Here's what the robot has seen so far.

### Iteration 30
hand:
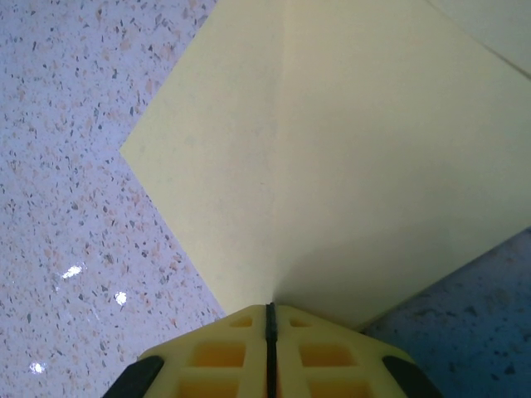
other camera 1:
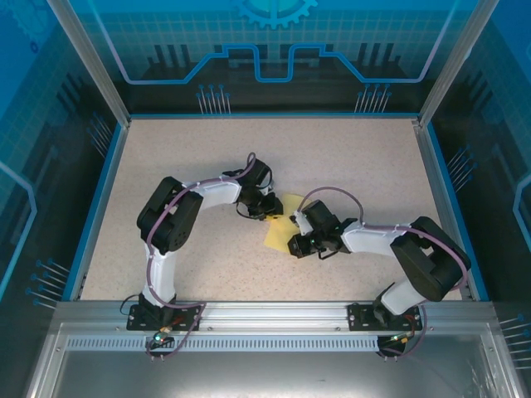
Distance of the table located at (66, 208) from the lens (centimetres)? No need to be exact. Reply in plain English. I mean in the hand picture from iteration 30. 14 cm, roughly.
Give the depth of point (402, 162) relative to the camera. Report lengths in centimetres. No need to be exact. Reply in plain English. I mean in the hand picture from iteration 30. I'd say 8 cm.

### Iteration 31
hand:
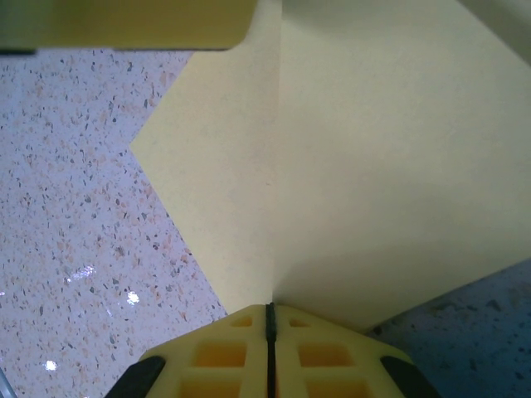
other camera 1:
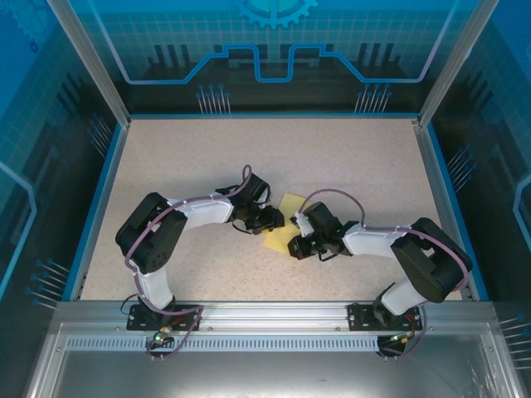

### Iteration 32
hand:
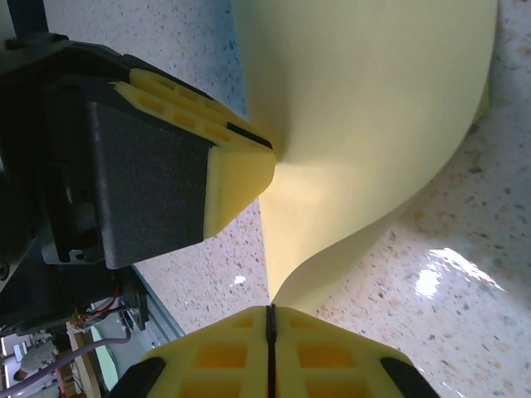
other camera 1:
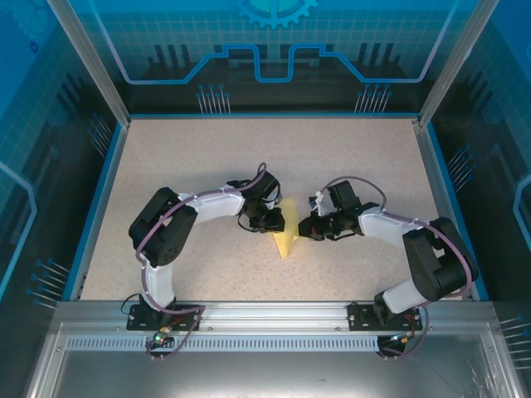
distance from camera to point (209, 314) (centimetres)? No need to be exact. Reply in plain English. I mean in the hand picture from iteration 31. The depth is 11 cm.
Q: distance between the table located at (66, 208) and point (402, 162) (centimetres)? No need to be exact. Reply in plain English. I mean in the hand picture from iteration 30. About 14 cm.
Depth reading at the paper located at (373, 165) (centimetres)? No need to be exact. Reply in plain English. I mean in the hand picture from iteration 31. Approximately 8 cm.
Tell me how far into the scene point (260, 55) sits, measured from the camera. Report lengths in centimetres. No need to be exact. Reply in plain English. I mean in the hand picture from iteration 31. 9 cm or so.
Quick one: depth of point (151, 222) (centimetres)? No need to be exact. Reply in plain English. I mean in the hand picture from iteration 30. Estimated at 12 cm.
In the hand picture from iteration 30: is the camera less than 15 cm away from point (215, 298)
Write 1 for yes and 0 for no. 1
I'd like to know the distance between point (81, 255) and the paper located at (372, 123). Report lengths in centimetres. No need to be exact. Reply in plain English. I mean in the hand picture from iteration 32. roughly 11 cm
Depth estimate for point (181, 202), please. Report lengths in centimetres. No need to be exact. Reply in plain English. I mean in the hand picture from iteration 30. Roughly 11 cm from the viewpoint.
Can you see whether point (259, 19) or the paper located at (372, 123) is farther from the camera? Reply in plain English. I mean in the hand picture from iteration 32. Point (259, 19) is more distant.
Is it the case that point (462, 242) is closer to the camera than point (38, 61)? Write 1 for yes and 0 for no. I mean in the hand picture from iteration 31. 1
